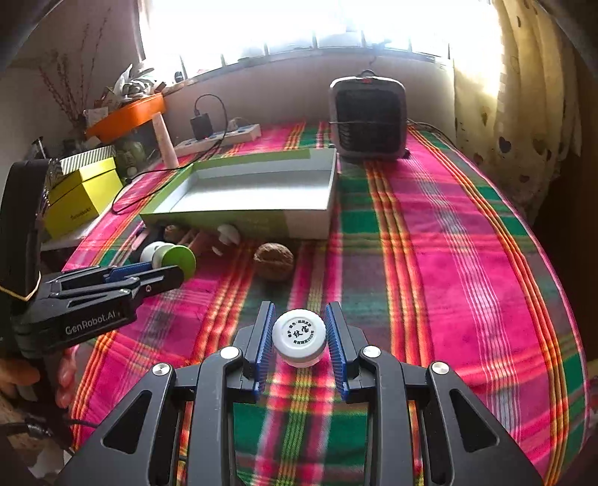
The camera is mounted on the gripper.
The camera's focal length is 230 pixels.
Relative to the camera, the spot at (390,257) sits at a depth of 19.0 cm.
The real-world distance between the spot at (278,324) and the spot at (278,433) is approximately 7.3 cm.
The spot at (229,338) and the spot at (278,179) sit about 23.1 cm from each other.
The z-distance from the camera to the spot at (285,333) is 10.7 cm.
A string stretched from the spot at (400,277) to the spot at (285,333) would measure 11.3 cm.
